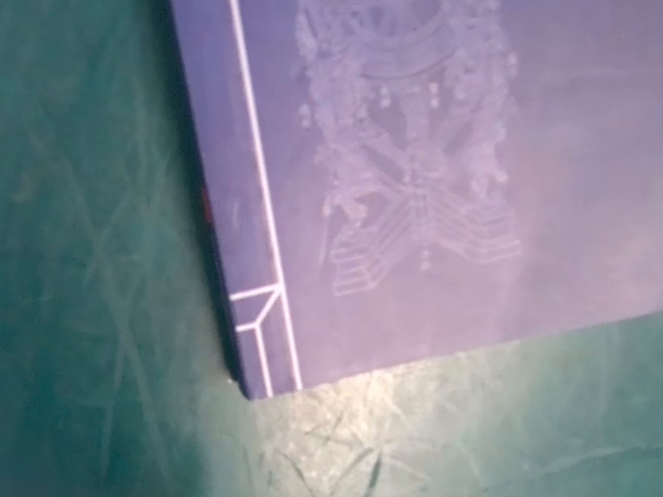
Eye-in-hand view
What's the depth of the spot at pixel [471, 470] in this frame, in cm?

Around 12.6cm

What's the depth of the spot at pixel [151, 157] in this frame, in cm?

Around 9.0cm

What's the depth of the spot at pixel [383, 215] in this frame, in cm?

Around 9.9cm

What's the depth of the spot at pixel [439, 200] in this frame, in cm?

Around 10.1cm

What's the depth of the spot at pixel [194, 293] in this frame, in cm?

Around 9.7cm

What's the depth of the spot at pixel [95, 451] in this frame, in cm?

Around 9.7cm

